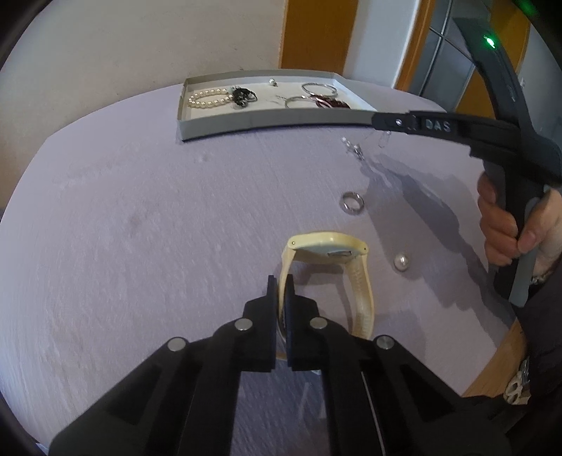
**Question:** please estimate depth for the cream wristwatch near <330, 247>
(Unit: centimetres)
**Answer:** ~11.0 cm

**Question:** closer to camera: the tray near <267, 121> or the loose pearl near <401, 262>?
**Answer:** The loose pearl

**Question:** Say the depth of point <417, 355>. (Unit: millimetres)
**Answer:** ~111 mm

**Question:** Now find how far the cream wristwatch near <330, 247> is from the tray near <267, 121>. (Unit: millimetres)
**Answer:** ~180 mm

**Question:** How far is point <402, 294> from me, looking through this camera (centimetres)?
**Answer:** ~13.8 cm

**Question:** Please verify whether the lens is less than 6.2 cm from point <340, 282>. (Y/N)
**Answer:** N

